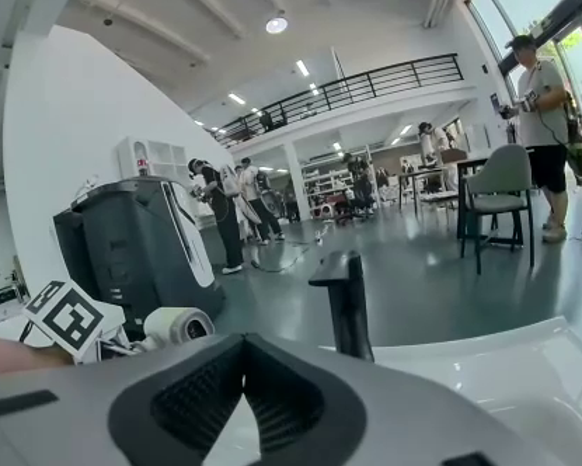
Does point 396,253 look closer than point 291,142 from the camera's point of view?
Yes

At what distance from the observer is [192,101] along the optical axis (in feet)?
19.062

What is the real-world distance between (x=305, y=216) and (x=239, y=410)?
5657 mm

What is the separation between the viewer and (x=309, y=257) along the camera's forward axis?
2491 millimetres

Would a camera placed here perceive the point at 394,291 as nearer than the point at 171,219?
No

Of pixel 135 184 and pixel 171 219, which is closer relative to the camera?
pixel 135 184

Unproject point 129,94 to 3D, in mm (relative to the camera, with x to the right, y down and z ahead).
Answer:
(-2152, -1963, 2089)

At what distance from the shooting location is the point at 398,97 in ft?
15.224

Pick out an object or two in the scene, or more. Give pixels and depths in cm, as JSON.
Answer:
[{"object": "dryer", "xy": [174, 329], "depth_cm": 24.6}]

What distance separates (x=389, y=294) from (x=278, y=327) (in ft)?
2.506

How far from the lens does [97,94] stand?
1617mm

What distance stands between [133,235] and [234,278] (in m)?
1.363

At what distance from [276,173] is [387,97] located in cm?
367.5

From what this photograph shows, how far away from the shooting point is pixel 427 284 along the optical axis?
1.367m

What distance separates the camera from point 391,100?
470.7 cm

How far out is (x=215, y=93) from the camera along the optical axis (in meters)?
5.749

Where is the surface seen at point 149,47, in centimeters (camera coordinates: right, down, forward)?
(-365.5, -524.5, 386.8)

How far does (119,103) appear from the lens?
194.0 cm
